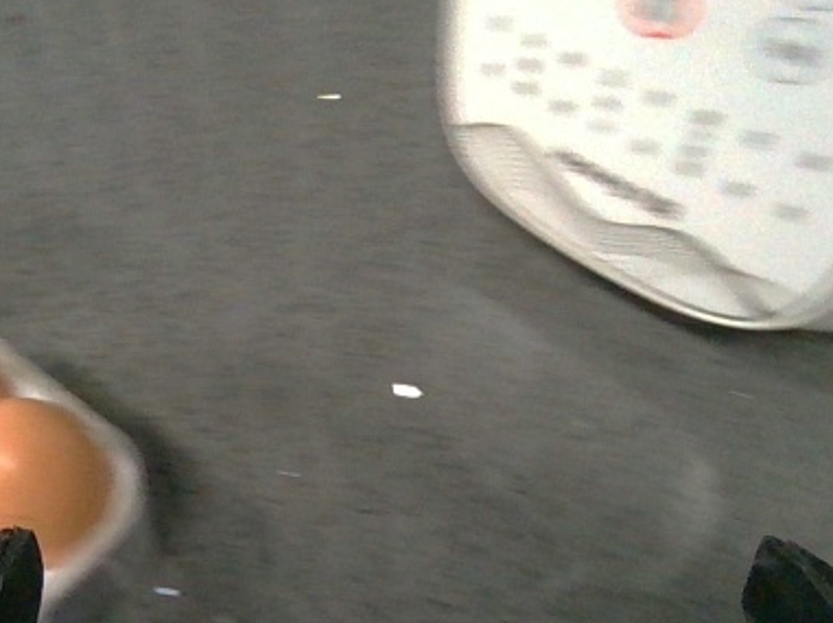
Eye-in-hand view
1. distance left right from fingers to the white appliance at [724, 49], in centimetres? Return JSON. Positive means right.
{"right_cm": 9.8}
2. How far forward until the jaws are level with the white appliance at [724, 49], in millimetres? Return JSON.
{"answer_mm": 158}
